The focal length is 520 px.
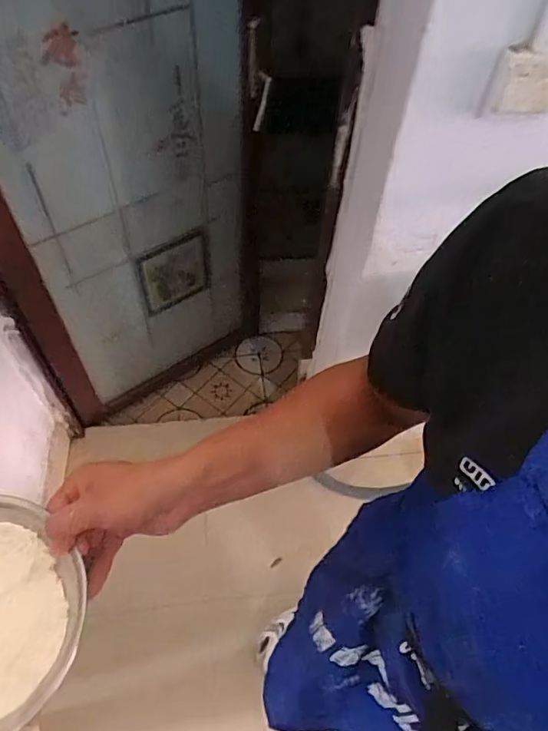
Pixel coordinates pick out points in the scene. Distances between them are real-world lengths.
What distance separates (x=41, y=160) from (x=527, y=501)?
1.057 metres

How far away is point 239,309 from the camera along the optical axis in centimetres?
182.5

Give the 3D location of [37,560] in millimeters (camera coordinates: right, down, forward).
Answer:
(-208, 172, 459)

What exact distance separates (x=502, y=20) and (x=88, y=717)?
1585 millimetres

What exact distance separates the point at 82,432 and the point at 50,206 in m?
0.757

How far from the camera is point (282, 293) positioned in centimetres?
212.1

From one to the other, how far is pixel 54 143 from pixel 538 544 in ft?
3.463

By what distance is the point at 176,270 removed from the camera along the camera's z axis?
4.773 feet

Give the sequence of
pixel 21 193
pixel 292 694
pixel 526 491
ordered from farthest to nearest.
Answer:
1. pixel 21 193
2. pixel 292 694
3. pixel 526 491

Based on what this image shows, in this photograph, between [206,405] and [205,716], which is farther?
[206,405]

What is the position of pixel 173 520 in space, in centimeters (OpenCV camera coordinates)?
(-8.8, 13.6, 45.4)

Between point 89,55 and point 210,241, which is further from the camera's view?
point 210,241

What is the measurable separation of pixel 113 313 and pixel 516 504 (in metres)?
1.307

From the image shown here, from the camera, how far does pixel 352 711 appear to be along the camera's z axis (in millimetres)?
757

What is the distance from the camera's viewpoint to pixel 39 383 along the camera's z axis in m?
1.376

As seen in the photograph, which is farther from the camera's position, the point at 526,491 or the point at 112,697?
the point at 112,697

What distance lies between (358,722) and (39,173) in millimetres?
1122

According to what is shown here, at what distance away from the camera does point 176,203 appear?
1.271 m

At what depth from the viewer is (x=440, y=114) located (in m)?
0.656

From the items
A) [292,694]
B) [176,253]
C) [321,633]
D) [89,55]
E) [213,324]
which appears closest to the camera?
[321,633]

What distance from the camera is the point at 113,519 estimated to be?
1.421 ft

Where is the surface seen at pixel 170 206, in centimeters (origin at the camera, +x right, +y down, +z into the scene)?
(-25.4, -38.9, 127.1)

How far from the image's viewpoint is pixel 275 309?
83.82 inches
